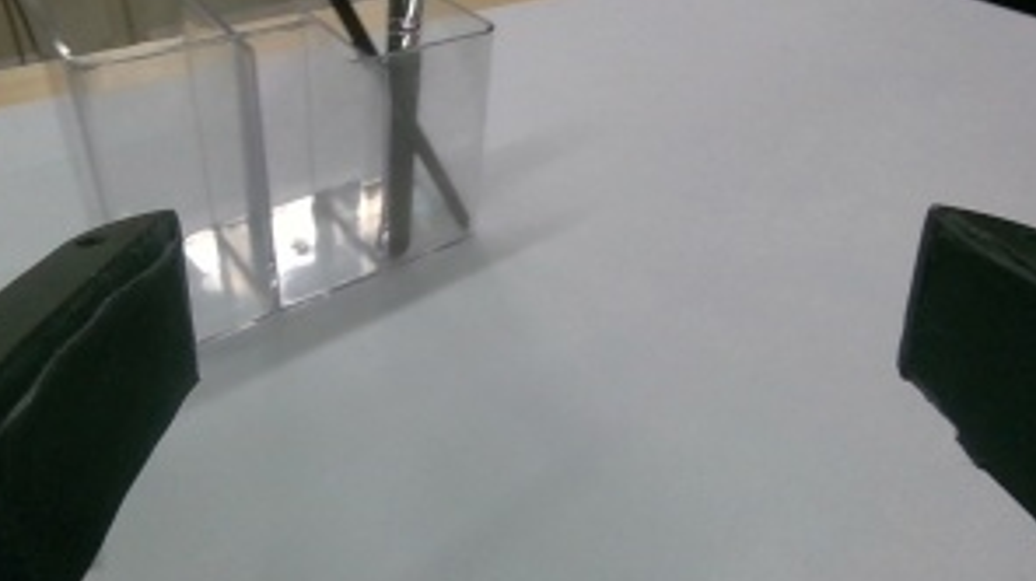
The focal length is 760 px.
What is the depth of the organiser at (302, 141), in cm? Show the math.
Actual size ≈ 12.4 cm
Opposite edges: (87, 174), (488, 50)
Size in pixels = sqrt((488 - 87)^2 + (174 - 50)^2) = 420 px
Depth = focal length * actual size / size in pixels = 760 * 12.4 / 420 = 22.4 cm
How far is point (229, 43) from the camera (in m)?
0.195
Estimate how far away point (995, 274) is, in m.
0.079
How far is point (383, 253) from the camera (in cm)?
26.8
